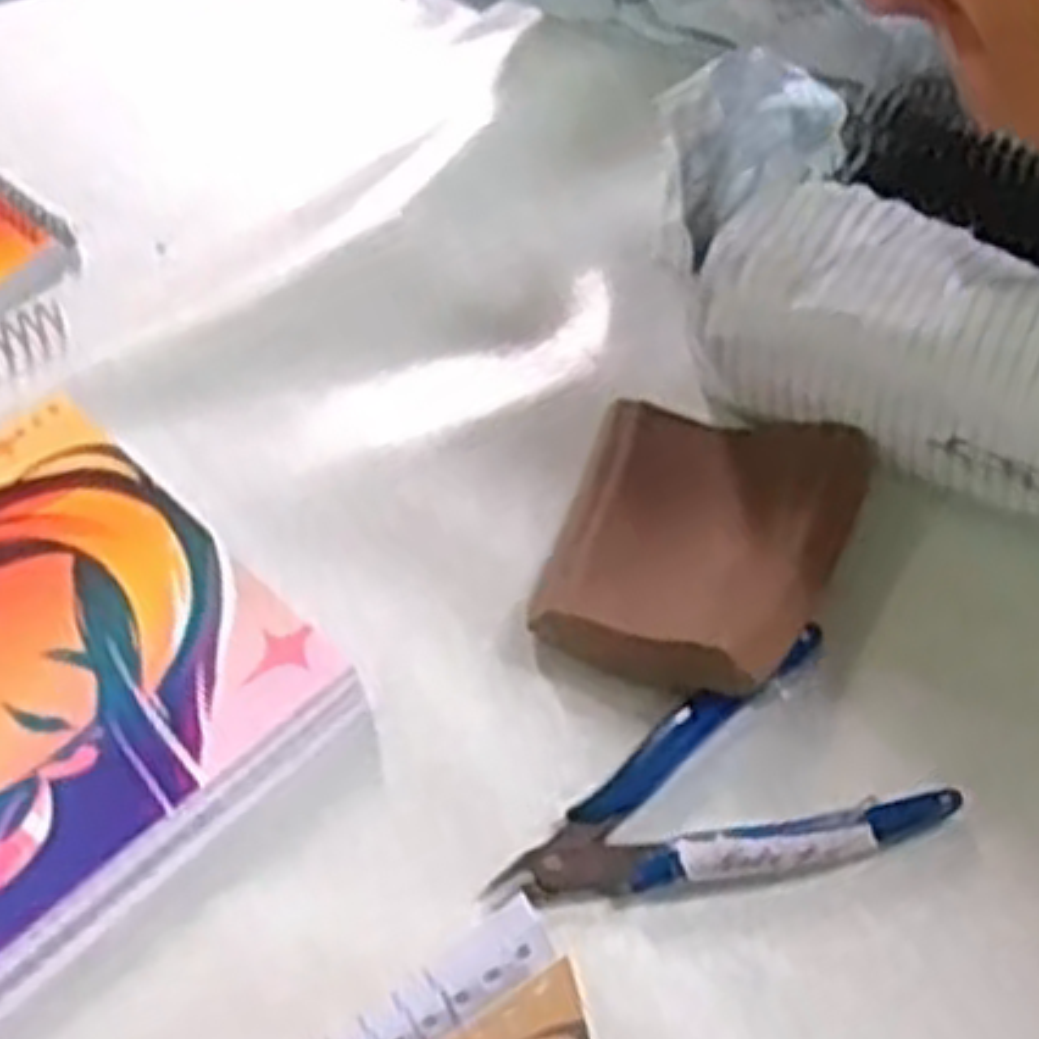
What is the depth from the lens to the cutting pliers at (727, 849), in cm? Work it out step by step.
Edge pixels: (498, 875), (962, 807)
True size across the line of sight ≈ 12.9 cm
Apparent size = √((962 − 498)² + (875 − 807)²) = 469 px
Focal length ≈ 1630 px
Distance = focal length × true size ÷ apparent size = 1630 × 12.9 ÷ 469 = 44.8 cm
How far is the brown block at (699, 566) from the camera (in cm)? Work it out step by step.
Edge pixels: (779, 423), (664, 691)
True size across the line of sight ≈ 8.8 cm
Apparent size = √((779 − 664)² + (691 − 423)²) = 292 px
Distance = focal length × true size ÷ apparent size = 1630 × 8.8 ÷ 292 = 49.1 cm
